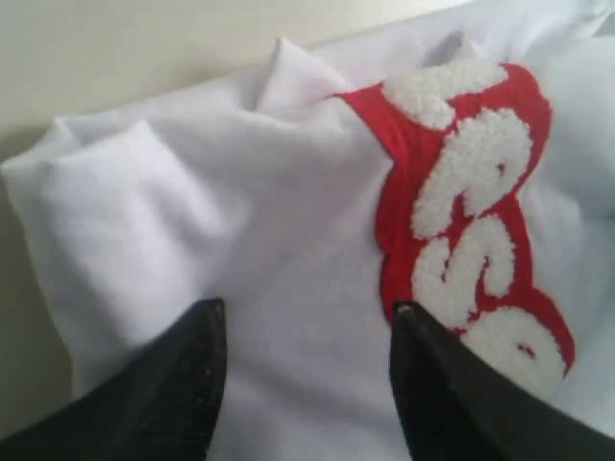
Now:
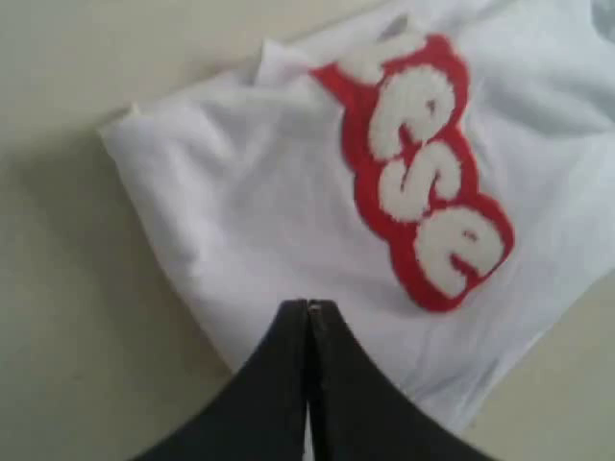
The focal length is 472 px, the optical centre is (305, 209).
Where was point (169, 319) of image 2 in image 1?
out of view
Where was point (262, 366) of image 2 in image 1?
on the gripper
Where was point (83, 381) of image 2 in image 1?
out of view
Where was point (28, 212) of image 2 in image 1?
out of view
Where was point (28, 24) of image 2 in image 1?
out of view
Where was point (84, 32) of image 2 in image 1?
out of view
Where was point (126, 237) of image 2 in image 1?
out of view
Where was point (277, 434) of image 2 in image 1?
on the gripper
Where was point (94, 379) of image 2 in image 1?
out of view
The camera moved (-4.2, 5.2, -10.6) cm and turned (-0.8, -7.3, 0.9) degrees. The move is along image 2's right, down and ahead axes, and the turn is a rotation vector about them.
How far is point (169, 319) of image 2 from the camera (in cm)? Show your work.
Match in image 1: out of view, so can't triangulate
Depth by eye ≈ 19.3 cm
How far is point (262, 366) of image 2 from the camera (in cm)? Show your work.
Match in image 1: it moves with the camera, so can't triangulate
Depth by eye ≈ 8.4 cm
